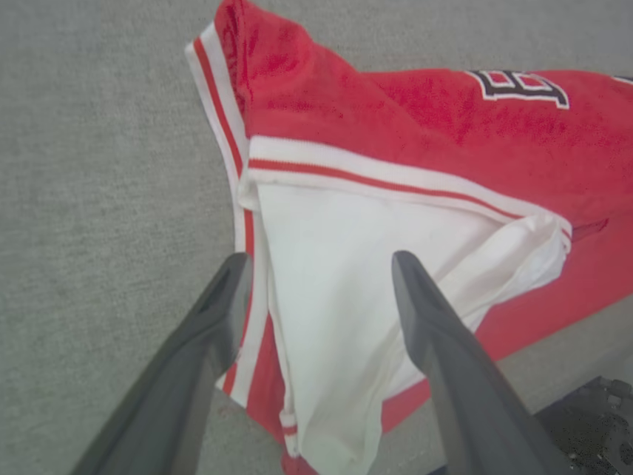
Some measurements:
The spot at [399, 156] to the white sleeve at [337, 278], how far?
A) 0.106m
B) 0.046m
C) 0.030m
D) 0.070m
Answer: D
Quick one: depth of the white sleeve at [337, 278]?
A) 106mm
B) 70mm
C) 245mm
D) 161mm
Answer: D
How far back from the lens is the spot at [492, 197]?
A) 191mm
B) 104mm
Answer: A
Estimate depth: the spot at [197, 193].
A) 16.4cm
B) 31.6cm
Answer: A
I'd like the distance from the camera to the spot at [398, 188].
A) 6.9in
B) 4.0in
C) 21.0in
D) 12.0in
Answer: A
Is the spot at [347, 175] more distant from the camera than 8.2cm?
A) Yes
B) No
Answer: A
